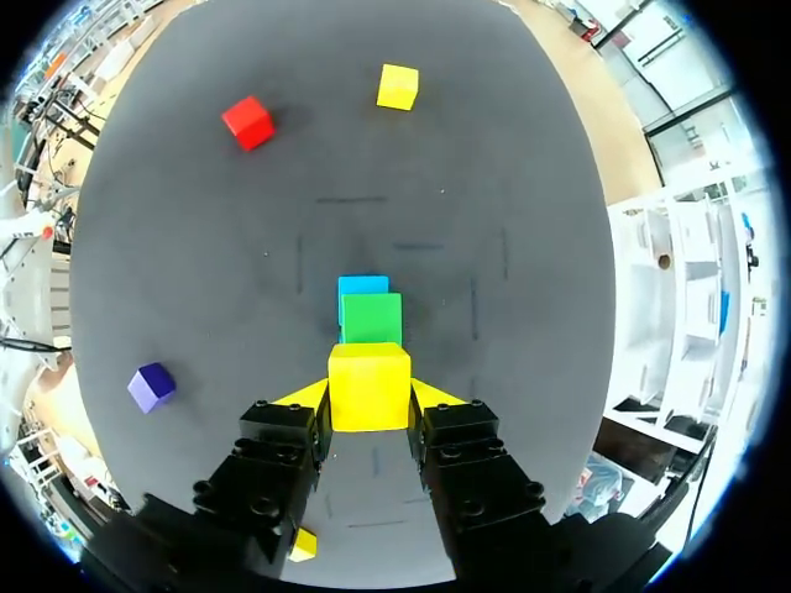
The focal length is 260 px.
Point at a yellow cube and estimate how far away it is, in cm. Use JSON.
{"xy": [399, 80], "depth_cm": 16.0}
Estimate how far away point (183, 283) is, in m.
0.167
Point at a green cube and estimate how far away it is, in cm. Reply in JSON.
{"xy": [372, 315], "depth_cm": 12.2}
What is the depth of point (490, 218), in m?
0.192
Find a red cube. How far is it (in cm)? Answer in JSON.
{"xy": [249, 120], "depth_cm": 14.9}
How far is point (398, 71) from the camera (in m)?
0.160
